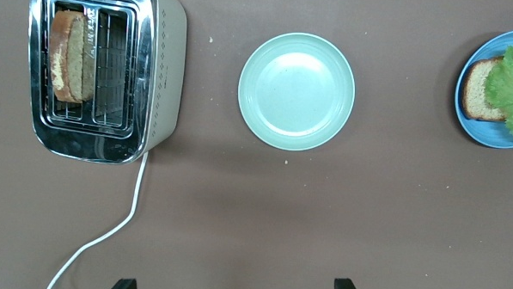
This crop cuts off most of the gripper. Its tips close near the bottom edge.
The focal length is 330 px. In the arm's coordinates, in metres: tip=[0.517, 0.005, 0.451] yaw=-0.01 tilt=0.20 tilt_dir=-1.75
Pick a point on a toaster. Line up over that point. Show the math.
Toaster: at (136, 27)
Where the gripper would land: (260, 123)
Gap right in the image ≈ -0.142 m
Gap up in the image ≈ 0.150 m
Image right, in the arm's axes = (cos(yaw), sin(yaw)) = (cos(-0.01), sin(-0.01)) = (1.000, -0.010)
Image up, in the arm's axes = (-sin(yaw), cos(yaw)) = (0.010, 1.000)
Move = gap right × image right + gap up × image up = -0.142 × (1.000, -0.010) + 0.150 × (0.010, 1.000) = (-0.140, 0.151) m
Goal = tip + move = (0.517, 0.005) + (-0.140, 0.151) = (0.377, 0.156) m
Distance to move = √((-0.140)² + 0.151²) = 0.206 m
Lined up to begin with (within 0.02 m)? 0.206 ≥ 0.02, so no
